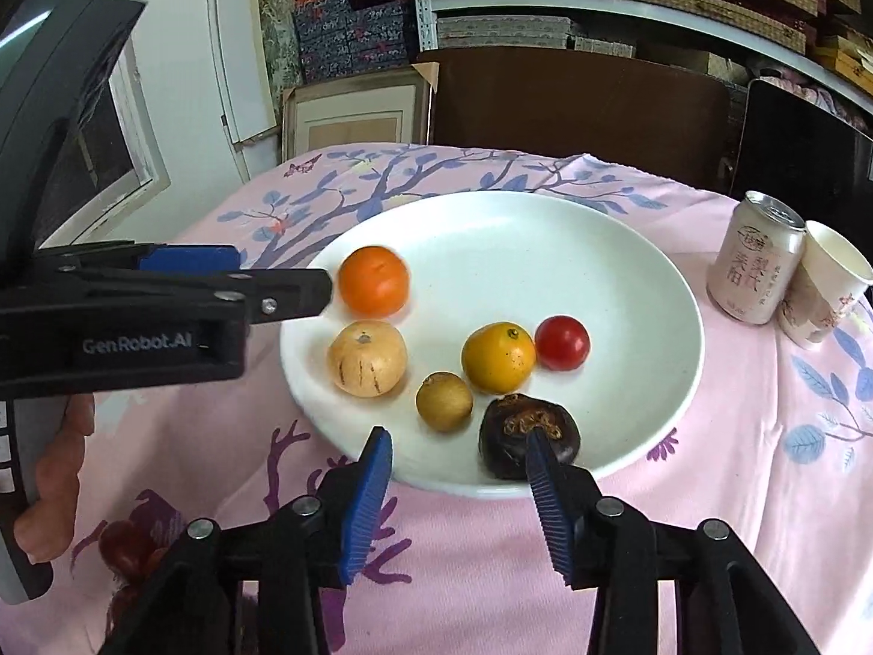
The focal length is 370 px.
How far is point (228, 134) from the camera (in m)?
1.002
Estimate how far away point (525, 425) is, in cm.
14.9
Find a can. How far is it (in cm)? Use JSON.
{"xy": [763, 246], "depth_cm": 18.3}
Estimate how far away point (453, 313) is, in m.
0.242
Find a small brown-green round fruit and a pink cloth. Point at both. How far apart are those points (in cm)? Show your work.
Small brown-green round fruit: at (443, 401), depth ≈ 16.9 cm
Pink cloth: at (495, 604), depth ≈ 12.7 cm
Gap across the image ≈ 8.7 cm
Depth gap = 16.9 − 12.7 = 4.2 cm
Distance = √(gap across the image² + depth gap²) = √(8.7² + 4.2²) = 9.7 cm
